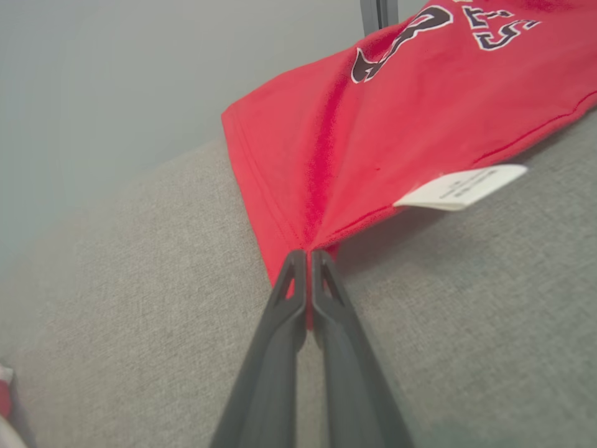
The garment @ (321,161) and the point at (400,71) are 3.0 inches apart.
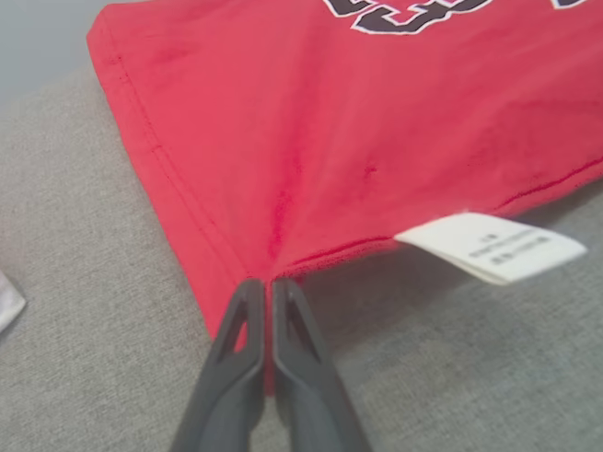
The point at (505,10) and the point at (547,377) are 6.7 inches apart.
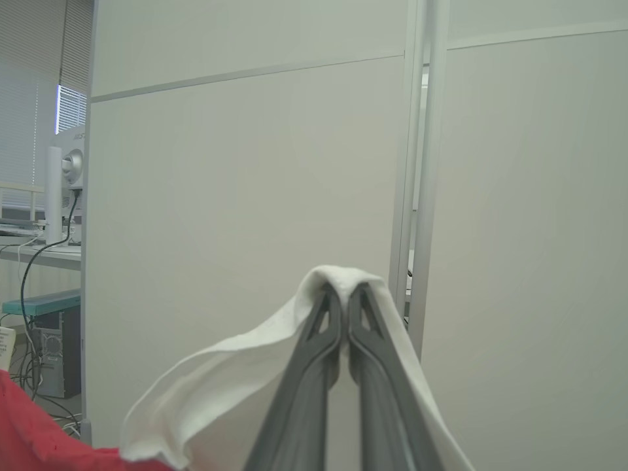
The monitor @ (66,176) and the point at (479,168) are 46.6 inches apart.
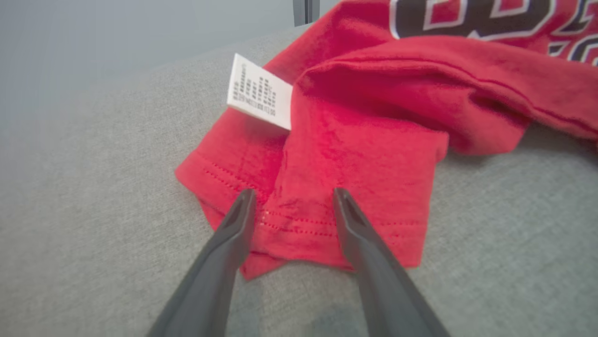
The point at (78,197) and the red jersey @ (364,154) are 6.4 inches apart.
